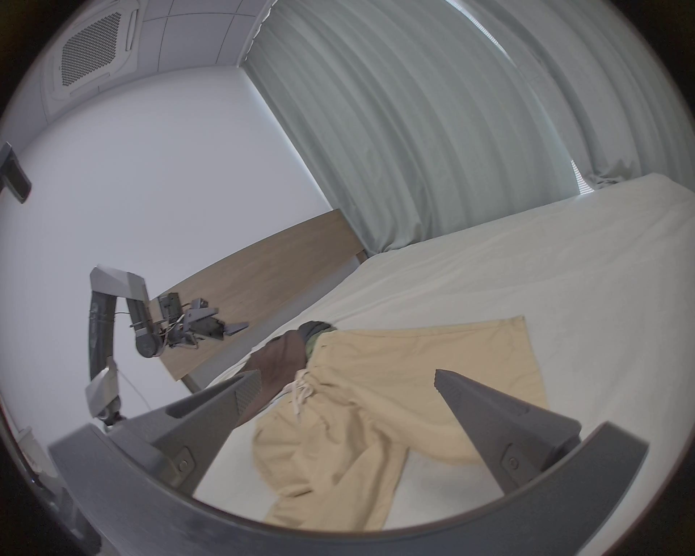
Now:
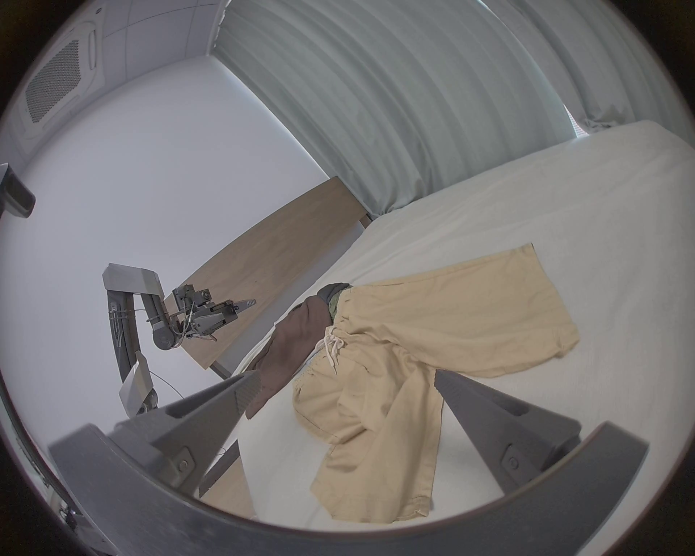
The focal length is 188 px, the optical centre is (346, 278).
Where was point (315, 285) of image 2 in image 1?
[297, 318]
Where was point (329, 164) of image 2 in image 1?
[333, 196]
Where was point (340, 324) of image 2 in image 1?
[313, 369]
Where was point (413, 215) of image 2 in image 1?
[407, 259]
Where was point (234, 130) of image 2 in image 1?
[248, 147]
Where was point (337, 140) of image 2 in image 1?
[344, 174]
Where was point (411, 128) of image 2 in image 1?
[417, 172]
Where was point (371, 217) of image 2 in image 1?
[368, 254]
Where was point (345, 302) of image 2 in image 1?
[321, 347]
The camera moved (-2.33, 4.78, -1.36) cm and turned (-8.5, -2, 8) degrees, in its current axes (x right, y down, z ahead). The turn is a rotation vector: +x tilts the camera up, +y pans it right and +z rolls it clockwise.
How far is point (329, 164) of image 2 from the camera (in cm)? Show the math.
In image 1: (333, 196)
Lens distortion: too large to triangulate
Depth ≈ 130.2 cm
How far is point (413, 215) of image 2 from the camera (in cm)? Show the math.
In image 1: (407, 259)
Lens distortion: small
Corrected for the turn = (407, 259) rotated by (8.5, 2, -8) degrees = (411, 221)
Shift in y = 221 - 215 = 6 px, too small to triangulate
Depth ≈ 92.0 cm
